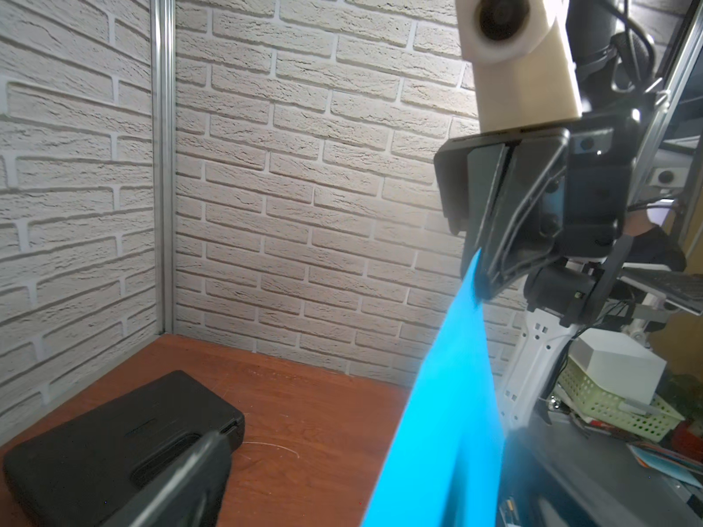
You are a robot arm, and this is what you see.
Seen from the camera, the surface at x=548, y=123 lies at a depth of 17.0 cm.
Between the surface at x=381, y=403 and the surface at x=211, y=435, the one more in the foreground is the surface at x=211, y=435.
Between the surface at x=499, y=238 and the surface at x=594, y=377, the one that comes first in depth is the surface at x=499, y=238.
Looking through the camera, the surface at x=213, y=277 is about 80.0 cm away.
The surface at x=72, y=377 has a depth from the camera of 60.2 cm.
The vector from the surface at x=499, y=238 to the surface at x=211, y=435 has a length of 14.3 cm.
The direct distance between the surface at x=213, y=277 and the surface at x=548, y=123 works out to 79.6 cm.
